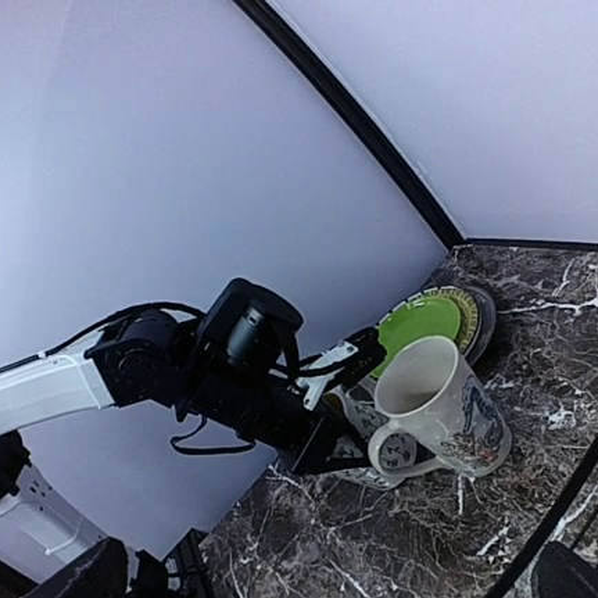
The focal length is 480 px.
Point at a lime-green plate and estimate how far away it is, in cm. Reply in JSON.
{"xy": [423, 315], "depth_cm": 66.3}
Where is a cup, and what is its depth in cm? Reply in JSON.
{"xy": [433, 408], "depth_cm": 39.7}
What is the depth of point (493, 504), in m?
0.432
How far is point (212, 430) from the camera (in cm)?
76.0
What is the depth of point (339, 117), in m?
0.763
